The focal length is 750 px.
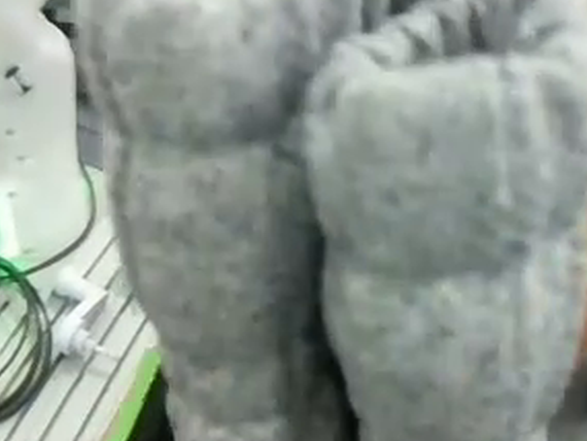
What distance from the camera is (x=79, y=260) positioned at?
0.824 metres

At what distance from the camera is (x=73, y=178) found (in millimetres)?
817

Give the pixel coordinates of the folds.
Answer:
(357, 180)

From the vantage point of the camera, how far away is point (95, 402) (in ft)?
2.303

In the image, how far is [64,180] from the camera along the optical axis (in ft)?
2.631

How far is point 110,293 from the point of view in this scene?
80.2cm
